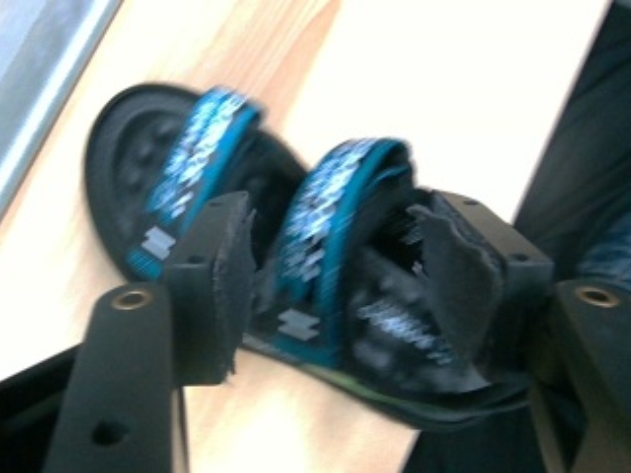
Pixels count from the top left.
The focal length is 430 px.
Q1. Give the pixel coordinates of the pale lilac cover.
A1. I can't see the pale lilac cover here.

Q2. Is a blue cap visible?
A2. No.

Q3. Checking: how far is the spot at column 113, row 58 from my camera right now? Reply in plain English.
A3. 19.1 centimetres or so.

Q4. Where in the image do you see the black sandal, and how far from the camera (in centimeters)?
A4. column 328, row 265, 13.6 centimetres

